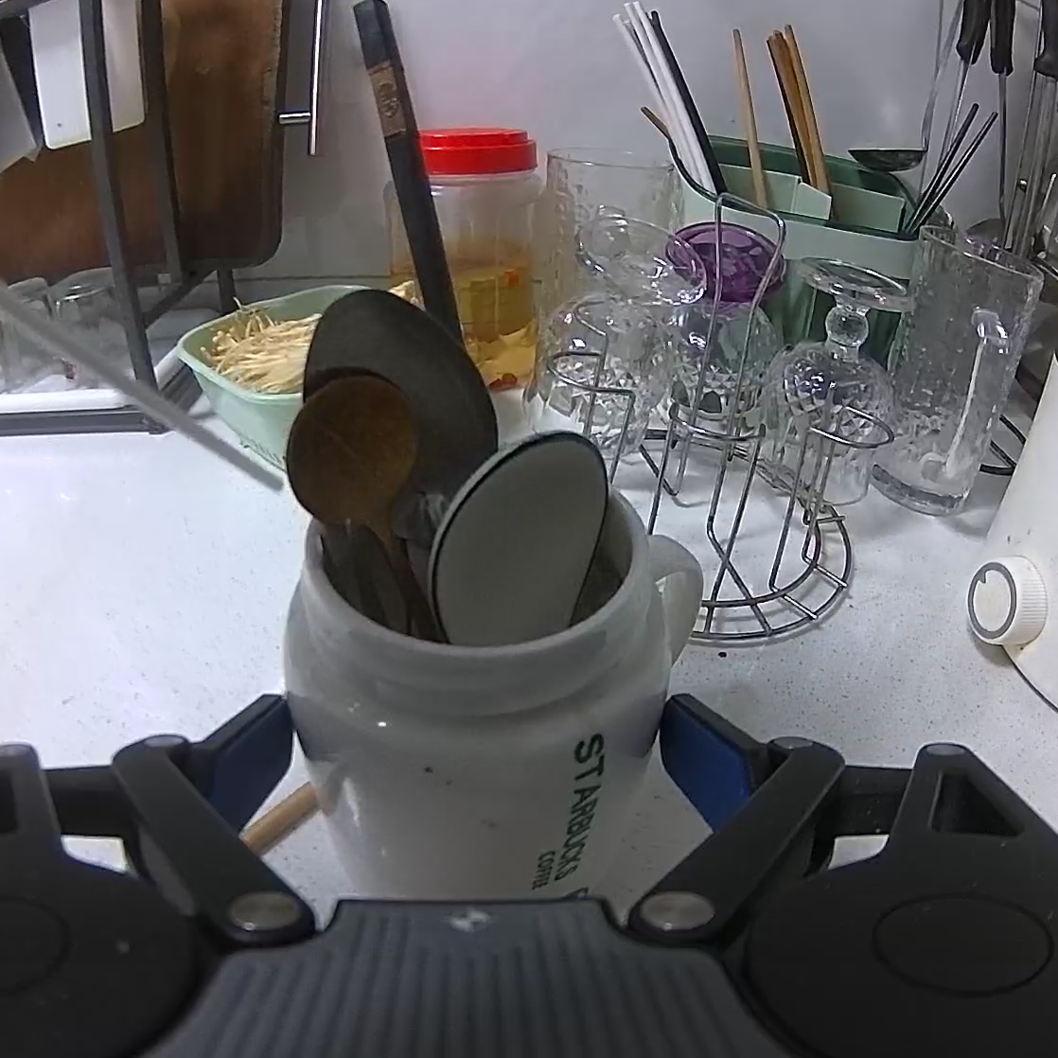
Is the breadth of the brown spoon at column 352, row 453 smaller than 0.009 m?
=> No
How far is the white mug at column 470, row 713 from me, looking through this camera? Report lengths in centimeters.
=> About 10.3 cm from the camera.
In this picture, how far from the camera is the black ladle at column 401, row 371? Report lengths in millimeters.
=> Roughly 106 mm.
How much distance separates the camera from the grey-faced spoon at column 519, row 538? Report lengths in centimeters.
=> About 11.4 cm from the camera.
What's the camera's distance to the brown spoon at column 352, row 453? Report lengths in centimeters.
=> About 11.0 cm from the camera.
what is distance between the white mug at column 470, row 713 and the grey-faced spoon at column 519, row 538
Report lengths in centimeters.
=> Looks like 2.9 cm.
